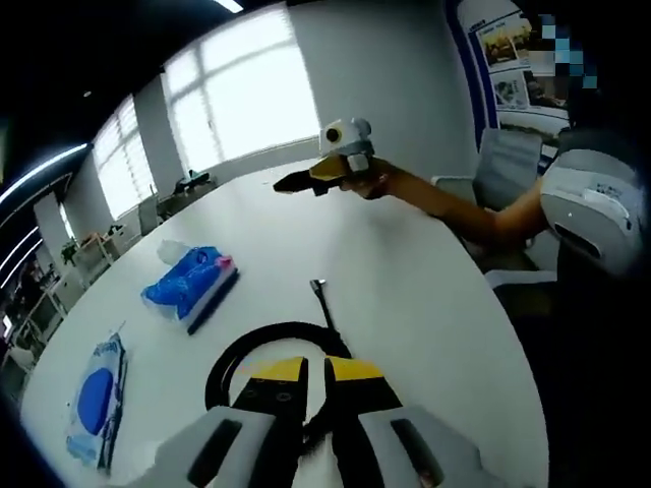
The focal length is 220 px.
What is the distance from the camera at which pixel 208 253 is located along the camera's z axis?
0.945 ft

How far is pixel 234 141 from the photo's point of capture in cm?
193.8

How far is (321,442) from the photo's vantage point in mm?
110

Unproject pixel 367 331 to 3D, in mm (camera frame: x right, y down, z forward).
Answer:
(42, 68, 188)

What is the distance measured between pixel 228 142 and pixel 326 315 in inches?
94.84

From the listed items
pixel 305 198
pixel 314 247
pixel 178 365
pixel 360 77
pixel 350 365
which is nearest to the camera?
pixel 350 365

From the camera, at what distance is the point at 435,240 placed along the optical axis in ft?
0.942

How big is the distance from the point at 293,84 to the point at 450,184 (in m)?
1.693

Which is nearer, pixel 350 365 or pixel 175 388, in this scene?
pixel 350 365

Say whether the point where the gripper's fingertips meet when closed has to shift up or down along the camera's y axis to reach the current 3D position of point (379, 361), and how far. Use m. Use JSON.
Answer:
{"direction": "down", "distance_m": 0.035}

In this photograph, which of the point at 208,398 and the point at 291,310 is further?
the point at 291,310

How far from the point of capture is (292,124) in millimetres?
1792

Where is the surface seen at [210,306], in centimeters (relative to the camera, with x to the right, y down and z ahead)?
(-15.4, 6.7, 26.3)

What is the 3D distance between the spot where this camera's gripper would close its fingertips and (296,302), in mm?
120

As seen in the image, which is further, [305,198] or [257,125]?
[257,125]

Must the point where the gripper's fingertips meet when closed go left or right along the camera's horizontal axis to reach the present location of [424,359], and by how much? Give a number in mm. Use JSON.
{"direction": "right", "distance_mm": 88}

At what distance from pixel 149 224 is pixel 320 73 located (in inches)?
94.60

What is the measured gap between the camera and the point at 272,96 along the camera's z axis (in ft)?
5.348

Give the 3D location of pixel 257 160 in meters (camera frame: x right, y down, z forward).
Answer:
(-0.668, -1.026, 2.019)

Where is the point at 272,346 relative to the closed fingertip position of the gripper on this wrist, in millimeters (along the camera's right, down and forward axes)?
(-46, 36, 70)

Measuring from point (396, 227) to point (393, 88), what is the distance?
1.942 metres

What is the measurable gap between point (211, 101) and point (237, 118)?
44.6 centimetres

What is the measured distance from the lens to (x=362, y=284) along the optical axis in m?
0.246

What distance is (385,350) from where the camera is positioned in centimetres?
16.7

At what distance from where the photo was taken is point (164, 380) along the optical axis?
16.2 cm

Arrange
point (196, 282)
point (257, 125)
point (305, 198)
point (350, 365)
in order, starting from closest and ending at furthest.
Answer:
point (350, 365) → point (196, 282) → point (305, 198) → point (257, 125)

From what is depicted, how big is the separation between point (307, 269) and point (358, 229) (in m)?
0.125
